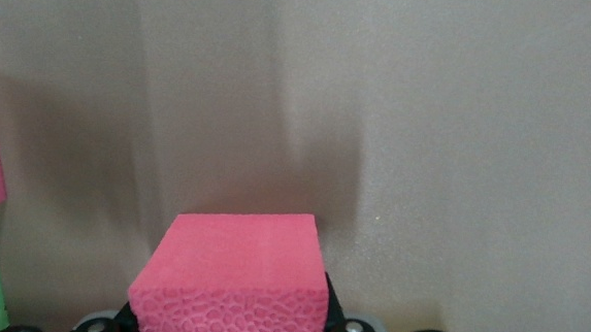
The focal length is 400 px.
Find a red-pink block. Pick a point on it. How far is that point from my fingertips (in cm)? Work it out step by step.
Where the fingertips would meet: pixel (239, 305), depth ≈ 16.4 cm
Red-pink block: pixel (230, 293), depth ≈ 11.7 cm
Ahead = object depth - fingertip depth = 11.7 - 16.4 = -4.7 cm
Right of the fingertips ≈ 0.0 cm
Down from the fingertips ≈ -2.1 cm
Distance = √(ahead² + right² + down²) = √((-4.7)² + 0.0² + (-2.1)²) = 5.1 cm
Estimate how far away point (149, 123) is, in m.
0.168
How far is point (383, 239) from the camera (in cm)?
17.3
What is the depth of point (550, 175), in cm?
16.5
